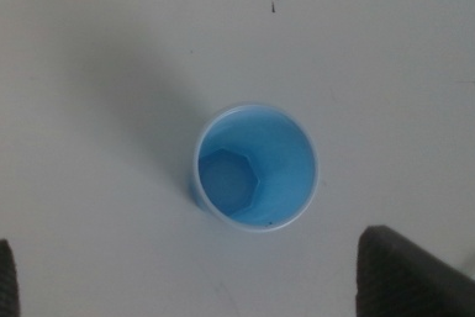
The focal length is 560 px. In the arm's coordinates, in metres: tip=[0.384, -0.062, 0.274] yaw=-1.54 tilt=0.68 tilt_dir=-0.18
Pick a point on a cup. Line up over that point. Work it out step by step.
Cup: pixel (257, 167)
Spot straight below the gripper: (126, 288)
Error right in the picture ≈ 0.087 m
Error up in the picture ≈ 0.074 m
Picture right, in the arm's axes = (cos(yaw), sin(yaw)) = (cos(-1.54), sin(-1.54)) = (0.031, -1.000)
Picture up, in the arm's axes = (-sin(yaw), cos(yaw)) = (1.000, 0.031)
Move = error right · picture right + error up · picture up = 0.087 · (0.031, -1.000) + 0.074 · (1.000, 0.031) = (0.077, -0.085) m
New position = tip + move = (0.384, -0.062) + (0.077, -0.085) = (0.461, -0.147) m
Distance to move = √(0.077² + (-0.085)²) = 0.115 m
Lined up before moving (within 0.02 m)? 0.115 ≥ 0.02, so no
